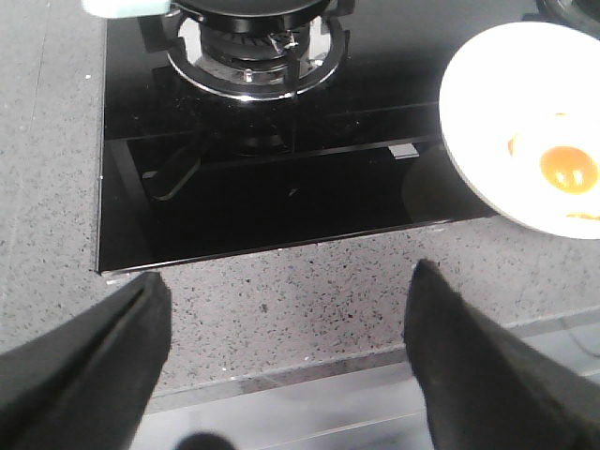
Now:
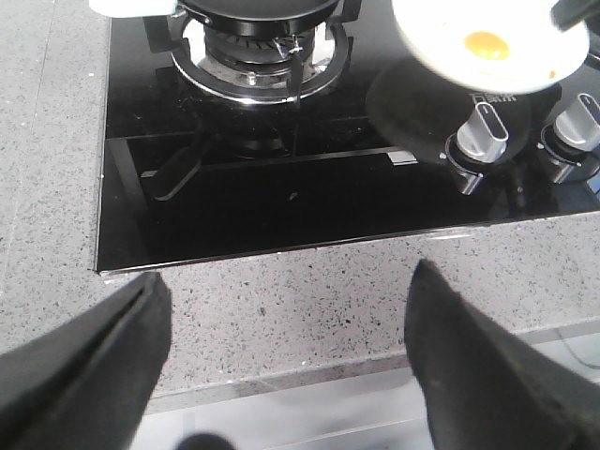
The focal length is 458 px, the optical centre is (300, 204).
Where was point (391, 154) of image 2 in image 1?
[392, 148]
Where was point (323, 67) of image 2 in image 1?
[320, 62]
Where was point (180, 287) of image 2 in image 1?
[182, 285]
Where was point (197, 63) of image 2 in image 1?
[193, 61]
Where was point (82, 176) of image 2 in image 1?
[81, 178]
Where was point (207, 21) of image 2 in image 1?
[202, 19]
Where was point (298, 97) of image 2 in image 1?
[295, 93]
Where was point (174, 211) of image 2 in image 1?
[174, 210]
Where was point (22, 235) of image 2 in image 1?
[24, 238]
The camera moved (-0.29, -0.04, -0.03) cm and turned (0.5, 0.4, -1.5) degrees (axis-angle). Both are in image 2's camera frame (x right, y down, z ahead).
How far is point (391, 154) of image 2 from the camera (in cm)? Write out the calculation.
Same point in image 1: (392, 148)
Lens distortion: small
Without the rotation = (392, 148) rotated by (-0.5, -0.4, 1.5) degrees = (390, 155)
Parallax in x = 390 - 391 = -1 px, too small to triangulate
Estimated depth ≈ 40.0 cm
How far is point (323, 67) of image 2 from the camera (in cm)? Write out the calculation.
Same point in image 1: (320, 62)
Lens distortion: small
Without the rotation = (320, 62) rotated by (-0.5, -0.4, 1.5) degrees = (320, 67)
Parallax in x = 320 - 323 = -3 px, too small to triangulate
Estimated depth ≈ 44.9 cm
